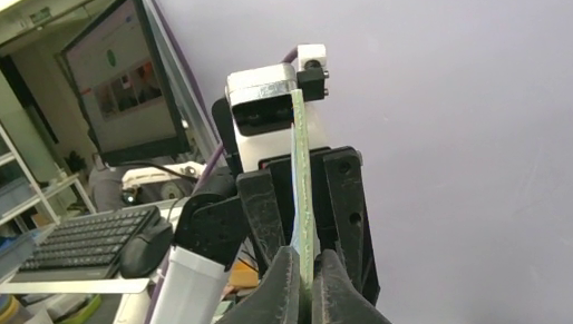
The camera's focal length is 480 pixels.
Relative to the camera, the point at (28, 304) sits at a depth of 334.4 cm.
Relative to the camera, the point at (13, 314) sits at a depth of 313.9 cm.
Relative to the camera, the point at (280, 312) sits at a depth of 9.1 cm.
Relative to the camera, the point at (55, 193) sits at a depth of 430.5 cm.
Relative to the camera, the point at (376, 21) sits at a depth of 65.2 cm.
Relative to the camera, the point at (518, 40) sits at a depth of 60.6 cm.
